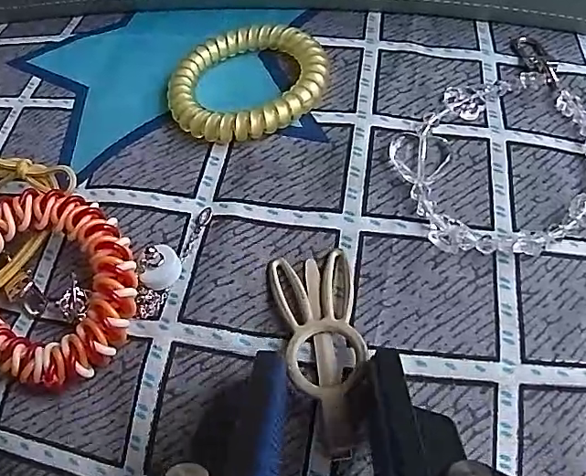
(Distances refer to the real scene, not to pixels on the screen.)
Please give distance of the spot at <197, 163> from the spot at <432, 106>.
Looks like 78 mm.

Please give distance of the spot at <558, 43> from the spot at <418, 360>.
Looks like 143 mm.

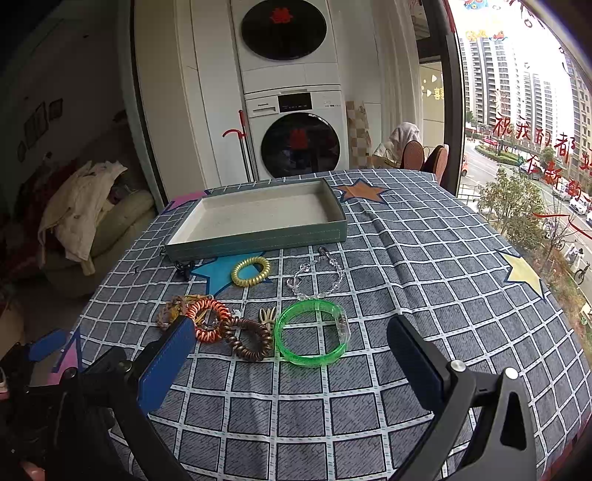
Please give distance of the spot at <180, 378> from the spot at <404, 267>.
Looks like 290 mm.

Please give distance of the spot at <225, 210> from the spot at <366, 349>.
Looks like 409 mm.

